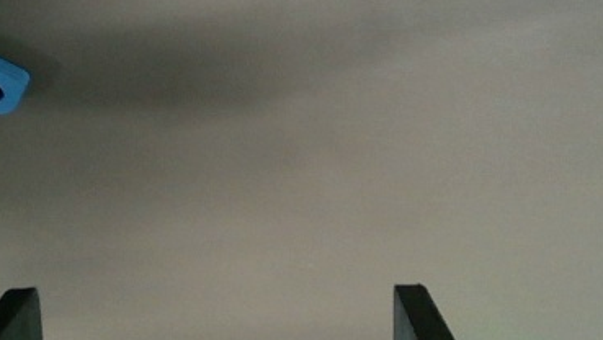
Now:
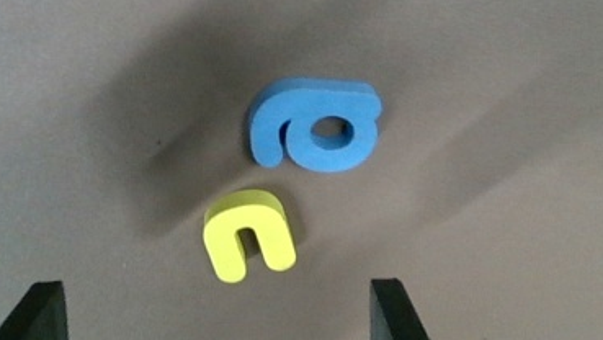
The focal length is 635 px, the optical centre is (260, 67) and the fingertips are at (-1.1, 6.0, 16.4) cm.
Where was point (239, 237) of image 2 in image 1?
out of view
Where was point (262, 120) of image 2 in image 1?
out of view
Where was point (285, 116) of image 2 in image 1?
out of view
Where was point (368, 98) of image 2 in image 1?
[21, 81]
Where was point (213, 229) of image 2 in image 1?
out of view
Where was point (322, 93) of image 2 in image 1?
out of view
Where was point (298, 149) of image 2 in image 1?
out of view
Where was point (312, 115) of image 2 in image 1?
out of view
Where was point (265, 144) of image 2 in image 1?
out of view
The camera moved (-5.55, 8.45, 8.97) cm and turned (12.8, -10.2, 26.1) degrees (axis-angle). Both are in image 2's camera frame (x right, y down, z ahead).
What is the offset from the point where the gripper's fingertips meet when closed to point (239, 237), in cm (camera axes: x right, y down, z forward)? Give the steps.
In image 1: out of view, so can't triangulate
Depth: about 18.3 cm
Right of the camera = (x - centre x) * depth / focal length = (239 - 260) * 18.3 / 635 = -0.6 cm
Down from the camera = (y - centre y) * depth / focal length = (237 - 67) * 18.3 / 635 = 4.9 cm
Offset = (right, down, depth) - fingertips = (-0.6, 4.9, 18.3) - (-1.1, 6.0, 16.4) = (0.5, -1.1, 1.9) cm
Is that point where the fingertips would close? no
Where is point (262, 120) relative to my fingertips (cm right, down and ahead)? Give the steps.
In image 1: out of view, so can't triangulate
Depth: about 16.1 cm
Right of the camera = (x - centre x) * depth / focal length = (262 - 260) * 16.1 / 635 = 0.1 cm
Down from the camera = (y - centre y) * depth / focal length = (120 - 67) * 16.1 / 635 = 1.3 cm
Offset = (right, down, depth) - fingertips = (0.1, 1.3, 16.1) - (-1.1, 6.0, 16.4) = (1.2, -4.7, -0.3) cm
Is that point where the fingertips would close? no
